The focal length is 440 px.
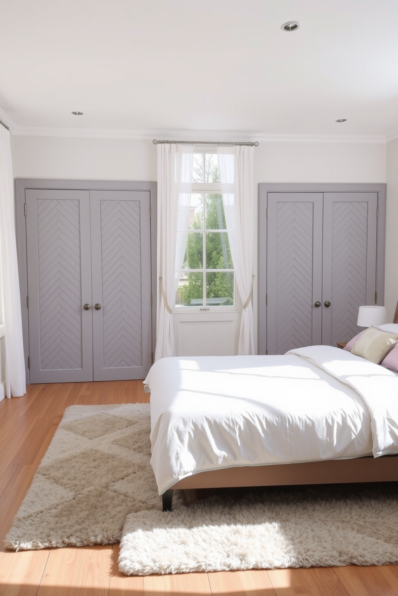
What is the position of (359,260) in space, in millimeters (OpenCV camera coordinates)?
(1906, -445, 5262)

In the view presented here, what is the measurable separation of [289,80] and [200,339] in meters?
2.82

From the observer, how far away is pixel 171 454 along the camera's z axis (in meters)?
2.25

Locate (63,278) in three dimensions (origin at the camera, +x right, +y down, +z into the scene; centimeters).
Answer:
(-150, -21, 491)

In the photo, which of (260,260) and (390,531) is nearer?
(390,531)

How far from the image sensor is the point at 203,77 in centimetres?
348

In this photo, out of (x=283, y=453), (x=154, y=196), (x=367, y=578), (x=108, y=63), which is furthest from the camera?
(x=154, y=196)

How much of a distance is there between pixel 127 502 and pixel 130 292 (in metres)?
2.86

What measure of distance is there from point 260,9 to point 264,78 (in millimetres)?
995

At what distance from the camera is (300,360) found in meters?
3.50

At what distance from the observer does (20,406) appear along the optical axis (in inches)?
164

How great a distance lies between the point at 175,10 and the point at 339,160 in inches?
126

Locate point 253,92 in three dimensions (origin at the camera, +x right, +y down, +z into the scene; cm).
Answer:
(47, -176, 380)

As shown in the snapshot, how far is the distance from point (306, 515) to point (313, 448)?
349mm

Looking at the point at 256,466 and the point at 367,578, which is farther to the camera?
the point at 256,466

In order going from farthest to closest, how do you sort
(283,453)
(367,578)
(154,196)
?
(154,196), (283,453), (367,578)

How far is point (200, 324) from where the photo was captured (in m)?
5.12

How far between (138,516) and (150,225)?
334 cm

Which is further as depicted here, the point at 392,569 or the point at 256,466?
the point at 256,466

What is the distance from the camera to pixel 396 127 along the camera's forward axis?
4805mm

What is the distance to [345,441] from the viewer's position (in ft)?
7.83

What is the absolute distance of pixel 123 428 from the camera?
3553 mm

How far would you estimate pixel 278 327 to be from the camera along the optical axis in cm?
523
